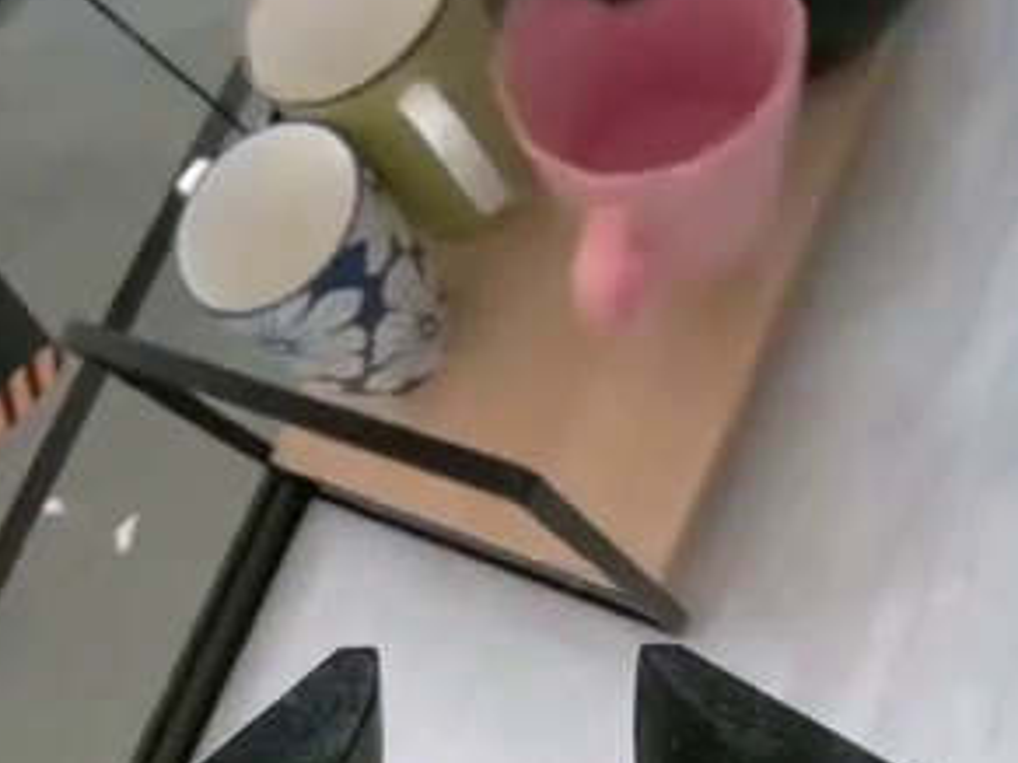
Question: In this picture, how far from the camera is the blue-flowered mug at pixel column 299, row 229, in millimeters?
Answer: about 422 millimeters

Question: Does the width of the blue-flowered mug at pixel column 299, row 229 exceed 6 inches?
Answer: no

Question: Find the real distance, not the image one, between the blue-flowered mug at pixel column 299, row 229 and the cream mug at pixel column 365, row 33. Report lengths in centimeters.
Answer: about 7.9 centimeters

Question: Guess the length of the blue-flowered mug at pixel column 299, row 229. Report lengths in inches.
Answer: about 4.6 inches

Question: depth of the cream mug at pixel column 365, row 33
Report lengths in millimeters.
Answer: about 425 millimeters

